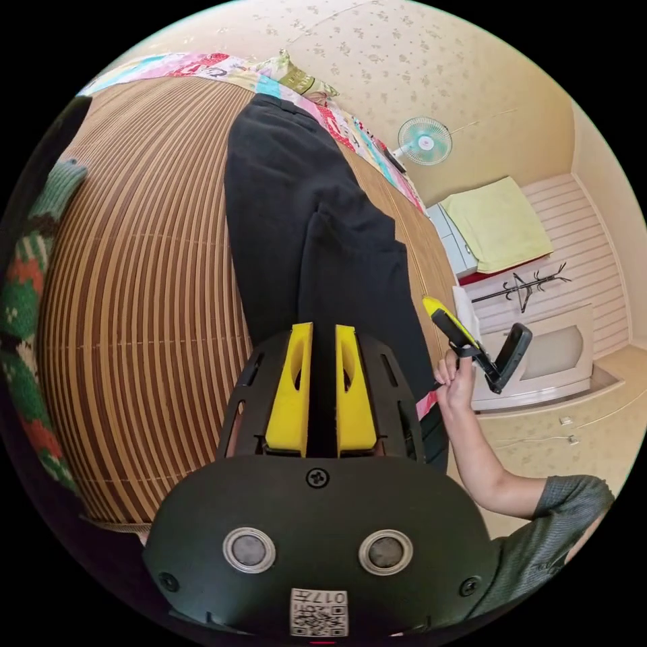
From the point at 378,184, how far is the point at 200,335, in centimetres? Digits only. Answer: 88
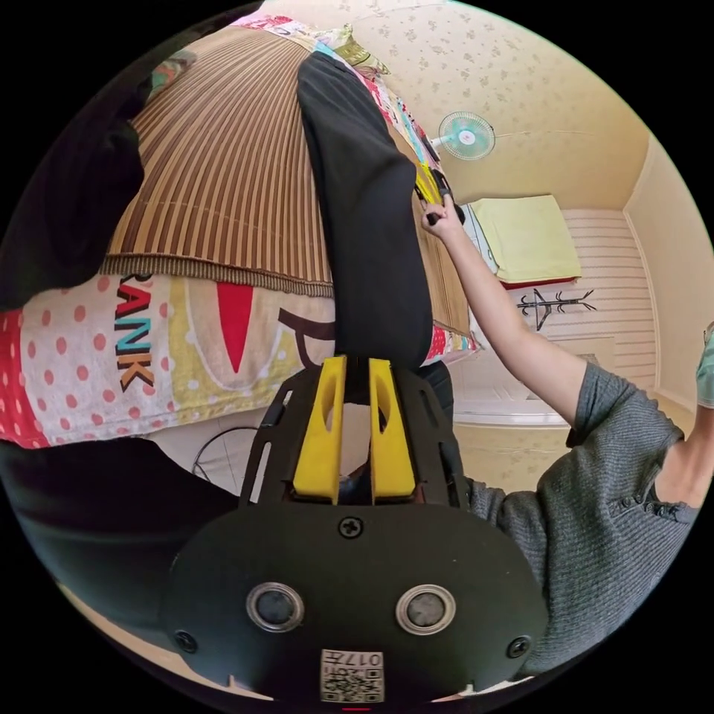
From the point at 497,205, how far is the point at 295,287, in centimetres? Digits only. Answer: 301
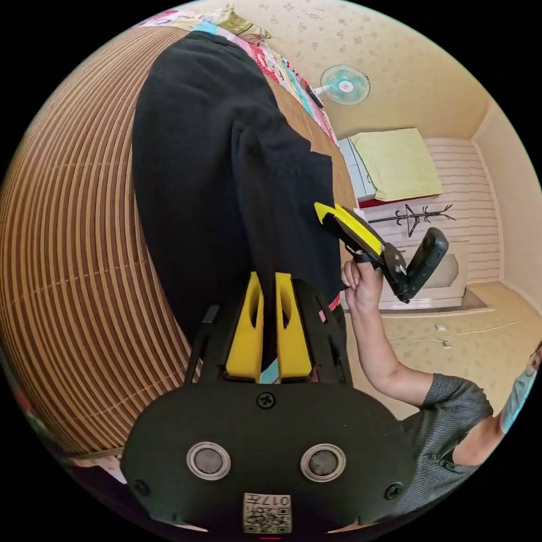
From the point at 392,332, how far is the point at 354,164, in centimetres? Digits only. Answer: 229
